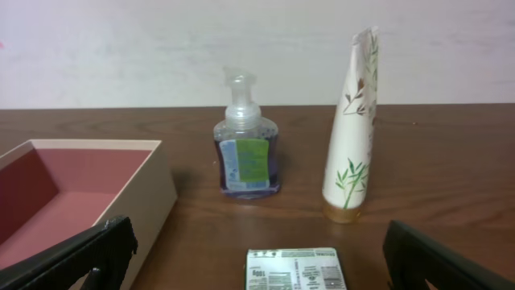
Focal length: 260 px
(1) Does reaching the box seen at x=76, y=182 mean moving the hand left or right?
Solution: Left
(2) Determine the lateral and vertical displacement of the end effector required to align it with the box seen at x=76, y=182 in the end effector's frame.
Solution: Left 262 millimetres, down 136 millimetres
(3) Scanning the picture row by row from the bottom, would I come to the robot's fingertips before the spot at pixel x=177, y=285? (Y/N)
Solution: N
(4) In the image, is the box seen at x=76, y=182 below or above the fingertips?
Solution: Above
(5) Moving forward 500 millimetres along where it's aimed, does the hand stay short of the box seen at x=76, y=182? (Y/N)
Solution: N
